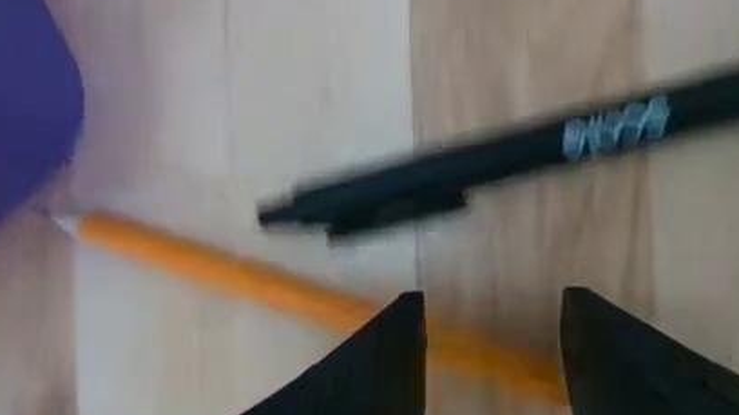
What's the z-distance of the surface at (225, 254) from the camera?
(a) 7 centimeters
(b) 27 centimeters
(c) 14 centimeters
(c)

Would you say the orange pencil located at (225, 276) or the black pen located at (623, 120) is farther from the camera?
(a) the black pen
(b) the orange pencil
(b)

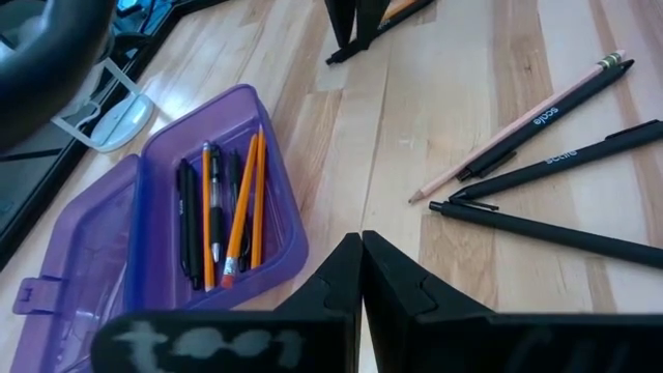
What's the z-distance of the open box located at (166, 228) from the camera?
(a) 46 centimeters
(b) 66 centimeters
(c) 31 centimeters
(c)

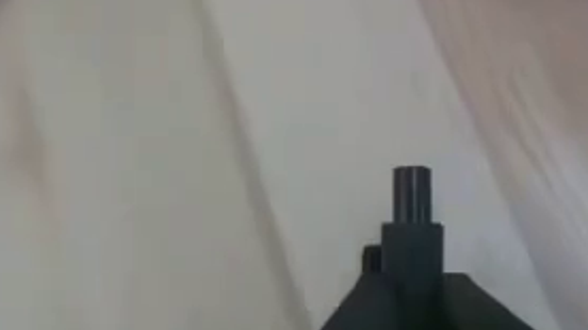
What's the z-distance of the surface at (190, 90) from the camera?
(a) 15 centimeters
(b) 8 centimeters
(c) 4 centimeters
(a)

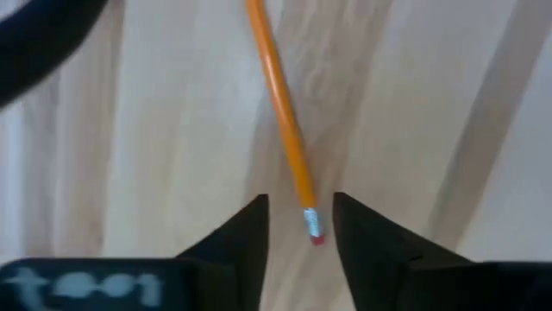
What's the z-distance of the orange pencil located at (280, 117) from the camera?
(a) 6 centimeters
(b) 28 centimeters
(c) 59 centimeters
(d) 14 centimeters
(d)

